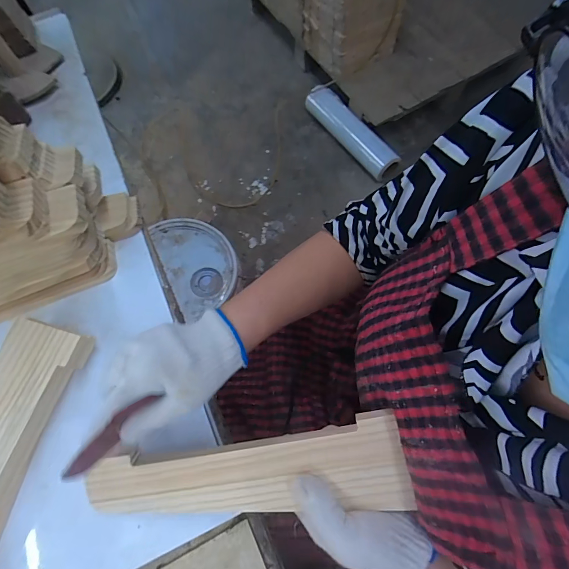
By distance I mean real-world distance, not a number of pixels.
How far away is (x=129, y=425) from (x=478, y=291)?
29.3cm

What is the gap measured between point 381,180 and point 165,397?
45.38 inches

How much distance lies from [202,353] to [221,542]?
0.626ft

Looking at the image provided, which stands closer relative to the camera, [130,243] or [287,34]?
[130,243]

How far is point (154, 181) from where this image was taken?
52.34 inches

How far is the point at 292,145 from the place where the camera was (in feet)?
4.480

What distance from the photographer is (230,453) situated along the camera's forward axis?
30.8 cm

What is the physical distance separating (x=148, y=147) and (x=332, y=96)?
0.738m

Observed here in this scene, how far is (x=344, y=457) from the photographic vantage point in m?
0.291

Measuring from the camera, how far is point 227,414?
0.544 meters

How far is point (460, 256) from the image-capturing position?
244mm

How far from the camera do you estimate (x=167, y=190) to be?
129.0 centimetres

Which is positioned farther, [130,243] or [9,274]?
[130,243]

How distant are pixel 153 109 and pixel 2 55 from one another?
1.052 metres

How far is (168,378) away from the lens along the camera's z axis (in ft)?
0.936

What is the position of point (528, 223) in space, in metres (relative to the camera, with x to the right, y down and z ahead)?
(0.143, -0.036, 0.203)

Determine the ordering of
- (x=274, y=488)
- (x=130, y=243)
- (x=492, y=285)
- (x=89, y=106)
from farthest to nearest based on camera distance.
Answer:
(x=89, y=106), (x=130, y=243), (x=274, y=488), (x=492, y=285)

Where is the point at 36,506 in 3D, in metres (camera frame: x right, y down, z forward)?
(-0.247, 0.221, 0.345)

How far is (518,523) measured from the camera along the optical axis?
0.196 metres

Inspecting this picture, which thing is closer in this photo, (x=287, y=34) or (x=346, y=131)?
(x=346, y=131)

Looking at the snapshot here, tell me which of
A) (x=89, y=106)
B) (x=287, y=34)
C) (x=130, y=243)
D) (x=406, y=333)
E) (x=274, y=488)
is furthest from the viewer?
(x=287, y=34)

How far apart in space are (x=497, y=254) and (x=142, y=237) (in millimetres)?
403

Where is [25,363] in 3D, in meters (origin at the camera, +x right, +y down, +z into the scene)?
(-0.271, 0.082, 0.361)
